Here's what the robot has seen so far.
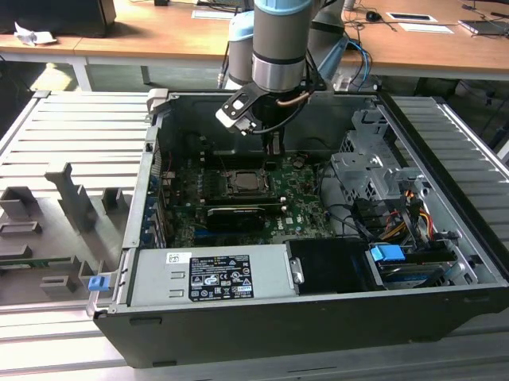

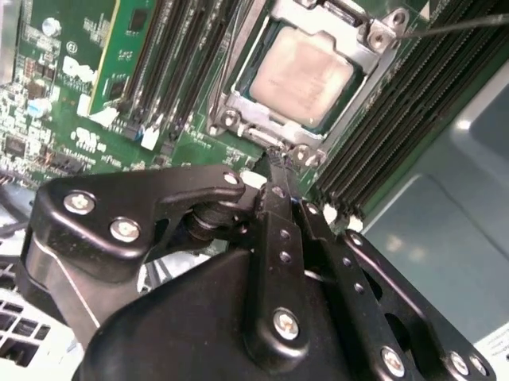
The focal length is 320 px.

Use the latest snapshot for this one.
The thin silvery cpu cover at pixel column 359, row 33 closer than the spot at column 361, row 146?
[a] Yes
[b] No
a
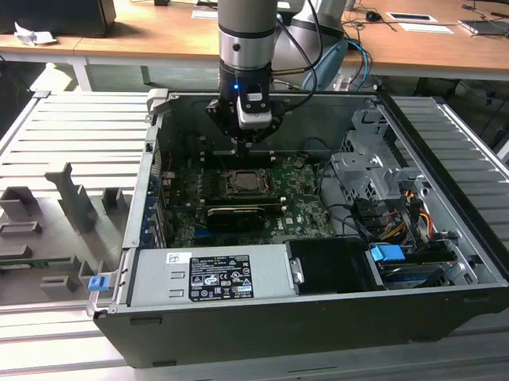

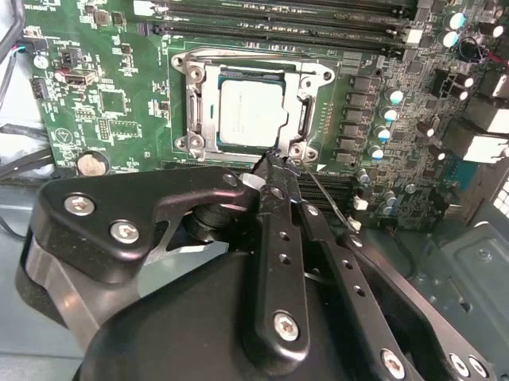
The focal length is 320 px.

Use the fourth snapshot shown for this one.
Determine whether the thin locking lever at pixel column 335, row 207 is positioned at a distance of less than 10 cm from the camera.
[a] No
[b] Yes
a
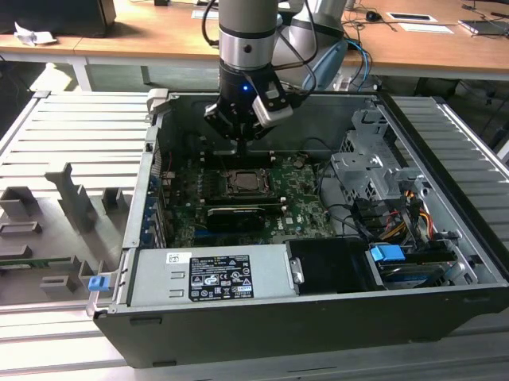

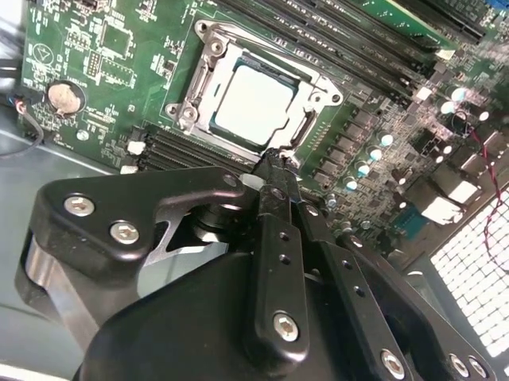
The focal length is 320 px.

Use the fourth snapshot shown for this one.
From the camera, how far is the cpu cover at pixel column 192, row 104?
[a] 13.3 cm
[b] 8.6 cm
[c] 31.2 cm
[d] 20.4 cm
d
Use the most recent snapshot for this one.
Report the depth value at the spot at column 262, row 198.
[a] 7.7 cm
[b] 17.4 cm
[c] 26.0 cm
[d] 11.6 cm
d
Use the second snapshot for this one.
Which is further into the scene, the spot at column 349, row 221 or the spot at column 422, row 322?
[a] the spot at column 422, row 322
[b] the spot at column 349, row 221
b
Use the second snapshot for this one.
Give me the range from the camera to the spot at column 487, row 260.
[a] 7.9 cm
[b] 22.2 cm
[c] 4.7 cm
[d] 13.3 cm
d
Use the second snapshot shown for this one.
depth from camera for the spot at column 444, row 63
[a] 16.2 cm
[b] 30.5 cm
a
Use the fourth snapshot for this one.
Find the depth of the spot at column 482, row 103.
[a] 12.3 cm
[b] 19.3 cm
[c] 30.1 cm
b
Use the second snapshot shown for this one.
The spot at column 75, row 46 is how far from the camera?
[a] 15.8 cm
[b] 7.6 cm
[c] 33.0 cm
a
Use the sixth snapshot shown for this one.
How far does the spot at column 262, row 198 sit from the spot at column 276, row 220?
1.9 cm
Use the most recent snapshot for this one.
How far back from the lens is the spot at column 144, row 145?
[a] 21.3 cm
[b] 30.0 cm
a
